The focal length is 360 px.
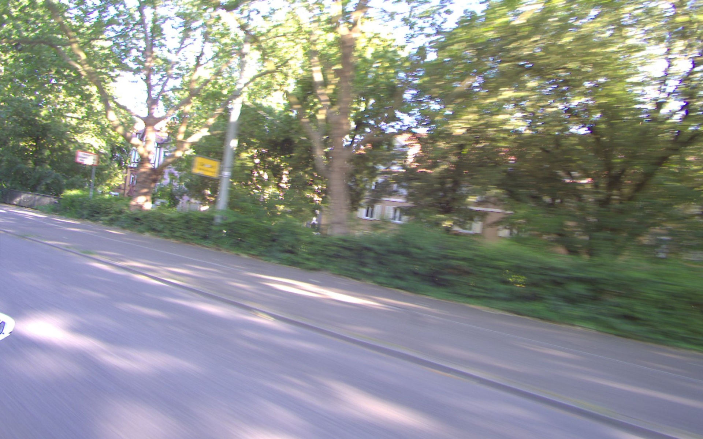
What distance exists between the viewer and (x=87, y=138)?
30701 mm

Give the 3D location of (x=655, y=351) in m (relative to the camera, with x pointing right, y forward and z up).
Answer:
(5.26, 6.28, -2.05)

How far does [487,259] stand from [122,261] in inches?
351

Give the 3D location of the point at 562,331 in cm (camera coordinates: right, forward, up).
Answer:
(402, 694, -190)

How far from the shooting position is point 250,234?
487 inches

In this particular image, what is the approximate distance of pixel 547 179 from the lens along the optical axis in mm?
18323

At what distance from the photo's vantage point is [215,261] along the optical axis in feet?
35.3

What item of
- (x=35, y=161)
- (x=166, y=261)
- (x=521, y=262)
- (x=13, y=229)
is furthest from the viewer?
(x=35, y=161)

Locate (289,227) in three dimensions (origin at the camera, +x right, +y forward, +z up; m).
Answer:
(-2.01, 11.45, 0.04)

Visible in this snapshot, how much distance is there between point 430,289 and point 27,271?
8467 millimetres

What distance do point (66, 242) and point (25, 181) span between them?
19.6m

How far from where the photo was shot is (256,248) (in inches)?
477

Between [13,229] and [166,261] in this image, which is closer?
[166,261]

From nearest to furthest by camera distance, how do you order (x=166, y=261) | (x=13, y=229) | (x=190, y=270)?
(x=190, y=270), (x=166, y=261), (x=13, y=229)

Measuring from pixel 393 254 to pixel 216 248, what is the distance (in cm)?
712

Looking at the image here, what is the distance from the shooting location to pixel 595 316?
23.7ft

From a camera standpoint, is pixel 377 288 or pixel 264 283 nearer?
pixel 264 283

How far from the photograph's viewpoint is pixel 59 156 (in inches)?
990

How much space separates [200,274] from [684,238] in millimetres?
13355

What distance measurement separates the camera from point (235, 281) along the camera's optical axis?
8107mm

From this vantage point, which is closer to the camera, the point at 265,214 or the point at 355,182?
the point at 265,214

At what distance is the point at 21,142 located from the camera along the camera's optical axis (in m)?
22.9

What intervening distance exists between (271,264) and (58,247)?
5.75 meters
